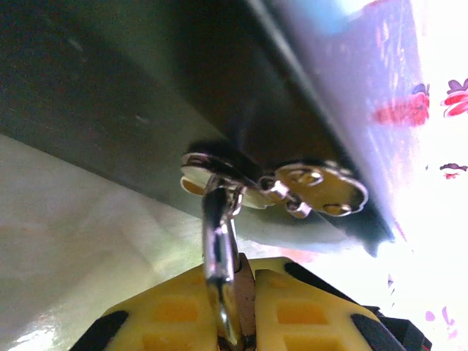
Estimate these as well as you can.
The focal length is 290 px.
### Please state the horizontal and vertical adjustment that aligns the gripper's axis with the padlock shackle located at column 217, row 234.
0.2 inches left, 1.1 inches up.

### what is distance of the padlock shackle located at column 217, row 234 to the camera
2.7 inches.

